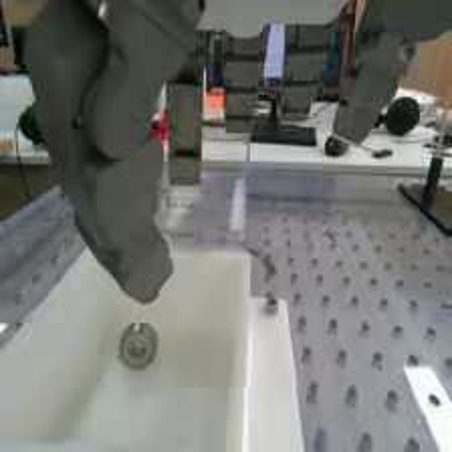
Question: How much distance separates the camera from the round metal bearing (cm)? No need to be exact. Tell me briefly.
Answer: About 19 centimeters.

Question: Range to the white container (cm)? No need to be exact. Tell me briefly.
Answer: 18 centimeters or so.

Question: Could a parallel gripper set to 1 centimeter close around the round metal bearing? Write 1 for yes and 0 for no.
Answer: 0

